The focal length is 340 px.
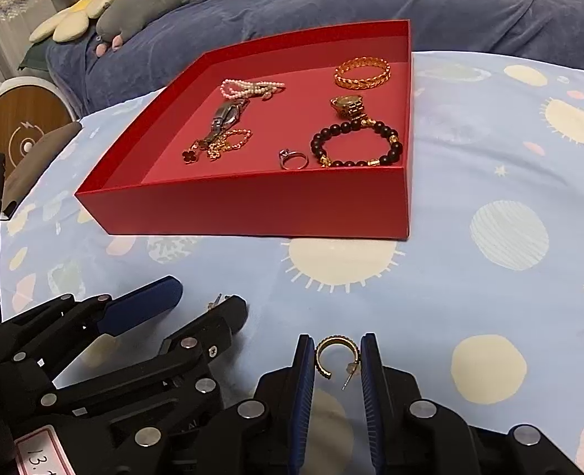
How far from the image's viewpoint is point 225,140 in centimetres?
29.3

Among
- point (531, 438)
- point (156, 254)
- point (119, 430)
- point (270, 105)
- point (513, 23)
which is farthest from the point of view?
point (513, 23)

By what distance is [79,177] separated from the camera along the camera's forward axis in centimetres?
36.4

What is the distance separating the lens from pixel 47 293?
243mm

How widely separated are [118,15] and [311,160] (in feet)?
3.90

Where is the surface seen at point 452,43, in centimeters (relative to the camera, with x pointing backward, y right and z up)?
(-60.7, 33.5, 43.6)

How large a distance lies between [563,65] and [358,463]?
0.85 meters

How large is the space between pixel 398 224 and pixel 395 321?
0.160ft

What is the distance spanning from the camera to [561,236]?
14.7cm

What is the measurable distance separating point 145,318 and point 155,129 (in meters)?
0.21

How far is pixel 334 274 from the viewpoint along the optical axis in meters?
0.18

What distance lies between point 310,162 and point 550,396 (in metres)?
0.21

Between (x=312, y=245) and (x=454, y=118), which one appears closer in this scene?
(x=312, y=245)

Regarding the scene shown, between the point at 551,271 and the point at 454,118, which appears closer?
the point at 551,271

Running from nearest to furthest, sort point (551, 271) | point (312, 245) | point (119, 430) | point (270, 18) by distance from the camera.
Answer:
point (119, 430), point (551, 271), point (312, 245), point (270, 18)

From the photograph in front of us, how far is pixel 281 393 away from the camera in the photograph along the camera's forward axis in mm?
86

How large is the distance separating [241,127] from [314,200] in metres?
0.17

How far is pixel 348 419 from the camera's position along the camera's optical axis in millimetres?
128

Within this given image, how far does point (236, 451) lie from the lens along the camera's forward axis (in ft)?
0.20

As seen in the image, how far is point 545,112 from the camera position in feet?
0.71

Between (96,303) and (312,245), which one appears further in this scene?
(312,245)

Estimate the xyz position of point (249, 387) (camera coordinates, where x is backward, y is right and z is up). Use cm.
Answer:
(-15.0, -2.1, -7.0)

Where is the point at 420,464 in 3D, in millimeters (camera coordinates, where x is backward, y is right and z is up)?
(-58, 26, -49)
